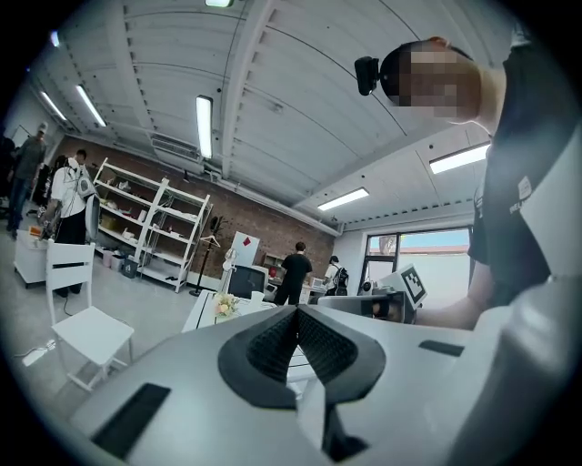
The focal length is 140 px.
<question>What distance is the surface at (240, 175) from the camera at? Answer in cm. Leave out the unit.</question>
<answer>310.9</answer>
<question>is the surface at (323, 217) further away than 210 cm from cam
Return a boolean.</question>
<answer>True</answer>
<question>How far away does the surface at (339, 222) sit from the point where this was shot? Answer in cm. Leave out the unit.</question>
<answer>425.9</answer>
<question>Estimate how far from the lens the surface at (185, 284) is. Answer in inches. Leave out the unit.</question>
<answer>99.6</answer>
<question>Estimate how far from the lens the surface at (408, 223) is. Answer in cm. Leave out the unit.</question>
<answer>256.2</answer>
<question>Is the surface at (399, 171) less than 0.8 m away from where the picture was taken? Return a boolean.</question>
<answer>False</answer>
